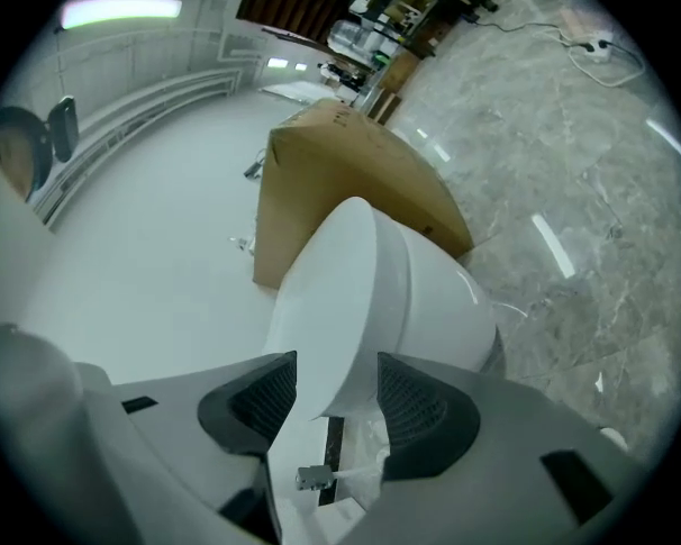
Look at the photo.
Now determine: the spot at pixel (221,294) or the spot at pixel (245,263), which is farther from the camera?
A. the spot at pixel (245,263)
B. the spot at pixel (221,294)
A.

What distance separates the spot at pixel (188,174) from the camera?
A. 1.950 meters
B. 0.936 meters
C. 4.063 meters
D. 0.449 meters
B.

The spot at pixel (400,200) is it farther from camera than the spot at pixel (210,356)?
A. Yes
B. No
B.

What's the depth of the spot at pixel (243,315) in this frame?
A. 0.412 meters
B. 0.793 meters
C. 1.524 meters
B.

